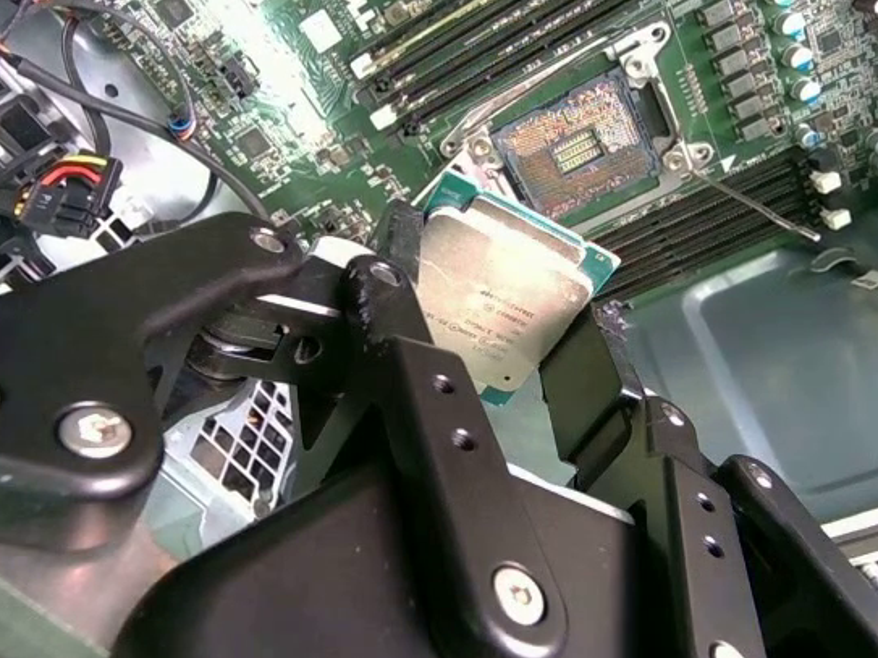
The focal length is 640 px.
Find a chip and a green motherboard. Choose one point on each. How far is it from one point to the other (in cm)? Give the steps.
Chip: pixel (578, 149), depth ≈ 27.6 cm
Green motherboard: pixel (589, 71), depth ≈ 25.8 cm
Difference in the image plane ≈ 2.7 cm
Depth difference = 27.6 − 25.8 = 1.8 cm
Distance = √(difference in the image plane² + depth difference²) = √(2.7² + 1.8²) = 3.2 cm
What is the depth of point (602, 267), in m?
0.145
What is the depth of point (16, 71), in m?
0.237
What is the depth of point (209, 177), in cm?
29.8
